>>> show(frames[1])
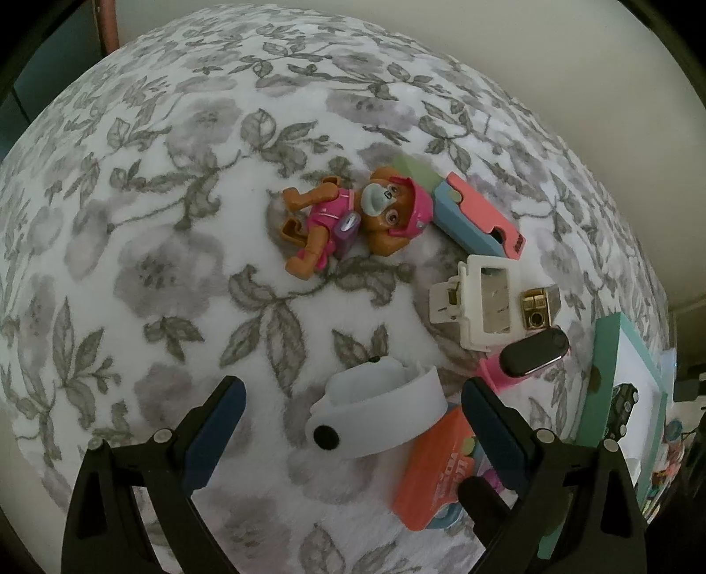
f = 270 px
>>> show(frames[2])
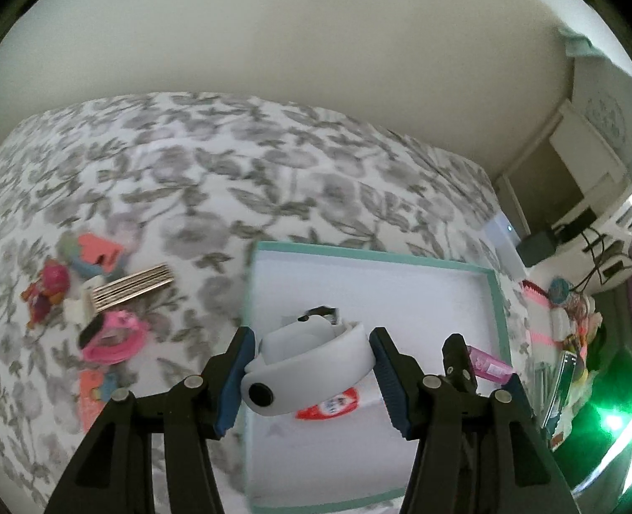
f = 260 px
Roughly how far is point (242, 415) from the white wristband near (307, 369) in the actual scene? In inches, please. 5.7
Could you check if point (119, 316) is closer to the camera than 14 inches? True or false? True.
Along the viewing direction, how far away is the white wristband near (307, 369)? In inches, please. 3.2
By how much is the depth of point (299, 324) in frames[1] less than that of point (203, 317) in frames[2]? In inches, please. 3.0
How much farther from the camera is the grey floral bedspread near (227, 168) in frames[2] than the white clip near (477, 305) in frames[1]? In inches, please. 6.2
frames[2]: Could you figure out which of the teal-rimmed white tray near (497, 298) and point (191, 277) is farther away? teal-rimmed white tray near (497, 298)
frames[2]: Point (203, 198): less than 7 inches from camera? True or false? False.
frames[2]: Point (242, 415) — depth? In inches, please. 7.0
